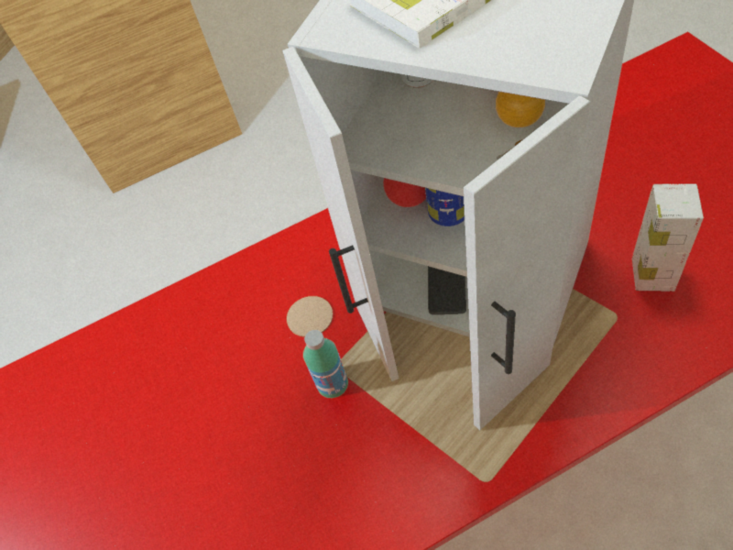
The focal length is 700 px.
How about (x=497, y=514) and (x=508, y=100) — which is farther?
(x=497, y=514)

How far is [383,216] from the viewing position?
118.9cm

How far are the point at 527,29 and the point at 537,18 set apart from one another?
0.023 metres

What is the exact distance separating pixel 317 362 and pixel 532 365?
355mm

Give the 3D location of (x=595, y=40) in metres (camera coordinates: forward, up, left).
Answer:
(0.782, 0.263, -0.257)

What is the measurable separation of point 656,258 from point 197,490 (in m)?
0.878

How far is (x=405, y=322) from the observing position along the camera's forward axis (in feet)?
4.296

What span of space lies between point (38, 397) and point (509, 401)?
2.906ft

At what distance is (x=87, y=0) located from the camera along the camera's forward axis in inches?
90.02

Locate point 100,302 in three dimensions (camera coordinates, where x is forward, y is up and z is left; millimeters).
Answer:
(2563, -100, 981)

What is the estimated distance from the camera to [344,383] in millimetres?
1232

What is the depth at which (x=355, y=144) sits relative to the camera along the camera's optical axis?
1021 millimetres

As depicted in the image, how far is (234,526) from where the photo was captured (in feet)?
3.726

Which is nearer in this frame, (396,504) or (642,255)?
(396,504)

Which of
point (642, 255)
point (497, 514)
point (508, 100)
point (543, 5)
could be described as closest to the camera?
point (543, 5)

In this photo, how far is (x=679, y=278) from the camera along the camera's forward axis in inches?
48.49

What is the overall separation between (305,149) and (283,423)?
181.5 centimetres

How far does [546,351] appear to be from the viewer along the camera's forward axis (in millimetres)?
1155

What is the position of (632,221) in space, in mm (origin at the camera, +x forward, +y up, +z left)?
(1367, 105, -523)

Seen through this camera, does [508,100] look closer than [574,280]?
Yes

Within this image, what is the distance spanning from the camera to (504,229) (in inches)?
30.45

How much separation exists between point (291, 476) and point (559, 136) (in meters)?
0.732

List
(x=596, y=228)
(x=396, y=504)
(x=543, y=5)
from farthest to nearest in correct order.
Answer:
(x=596, y=228)
(x=396, y=504)
(x=543, y=5)
